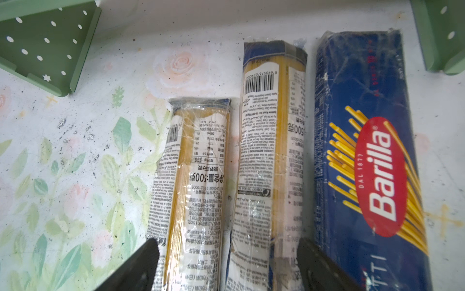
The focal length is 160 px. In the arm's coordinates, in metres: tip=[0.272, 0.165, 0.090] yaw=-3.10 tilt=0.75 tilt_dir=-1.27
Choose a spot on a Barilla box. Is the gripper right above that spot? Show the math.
Barilla box: pixel (370, 233)
Spot straight below the gripper: (239, 230)
Error right in the picture ≈ 0.096 m
Error up in the picture ≈ 0.003 m
Picture right, in the arm's axes = (cos(yaw), sin(yaw)) = (cos(-3.10), sin(-3.10)) = (-0.999, -0.042)
Picture up, in the arm's axes = (-sin(yaw), cos(yaw)) = (0.042, -0.999)
Move = error right * picture right + error up * picture up = 0.096 * (-0.999, -0.042) + 0.003 * (0.042, -0.999) = (-0.096, -0.007) m
Goal = tip + move = (0.272, 0.165) + (-0.096, -0.007) = (0.176, 0.158) m
Distance to move = sqrt((-0.096)^2 + (-0.007)^2) = 0.096 m
Lined up (within 0.02 m)? 0.096 >= 0.02, so no
